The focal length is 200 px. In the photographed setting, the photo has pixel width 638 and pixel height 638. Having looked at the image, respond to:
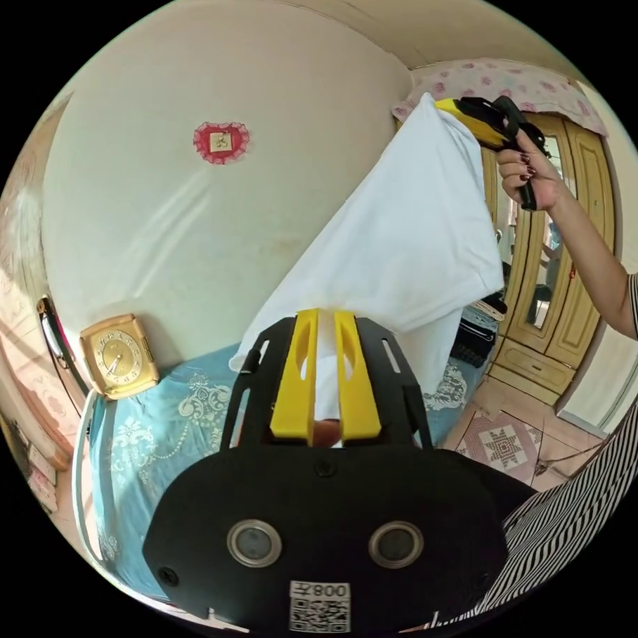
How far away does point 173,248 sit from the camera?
0.730 meters

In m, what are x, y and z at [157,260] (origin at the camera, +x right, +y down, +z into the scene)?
(-0.741, -0.264, 0.703)

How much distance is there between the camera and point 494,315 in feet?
2.177

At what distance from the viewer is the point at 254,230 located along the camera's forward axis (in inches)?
36.36

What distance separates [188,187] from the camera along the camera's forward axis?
0.661m

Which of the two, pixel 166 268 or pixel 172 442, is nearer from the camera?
pixel 172 442

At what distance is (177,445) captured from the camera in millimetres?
518

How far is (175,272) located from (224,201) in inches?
16.06

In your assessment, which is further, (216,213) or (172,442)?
(216,213)

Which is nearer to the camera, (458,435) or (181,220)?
(181,220)

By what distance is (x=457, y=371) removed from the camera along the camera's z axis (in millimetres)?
781

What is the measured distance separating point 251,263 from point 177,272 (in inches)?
15.02

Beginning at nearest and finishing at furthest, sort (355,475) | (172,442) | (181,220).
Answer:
(355,475)
(172,442)
(181,220)

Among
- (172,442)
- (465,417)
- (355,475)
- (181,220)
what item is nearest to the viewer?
(355,475)

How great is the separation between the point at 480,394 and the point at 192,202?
2.204m

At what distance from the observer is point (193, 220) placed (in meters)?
0.739

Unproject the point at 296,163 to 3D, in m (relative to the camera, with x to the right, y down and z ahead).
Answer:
(-0.134, -0.852, 0.885)

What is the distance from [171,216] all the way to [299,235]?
0.684 m

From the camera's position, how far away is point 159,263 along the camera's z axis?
28.15 inches

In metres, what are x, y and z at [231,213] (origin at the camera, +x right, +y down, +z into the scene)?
(-0.427, -0.505, 0.828)

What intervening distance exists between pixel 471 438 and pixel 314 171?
1.897m

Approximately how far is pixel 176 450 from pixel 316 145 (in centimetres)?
160.0

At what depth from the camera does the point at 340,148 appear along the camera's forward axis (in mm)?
974
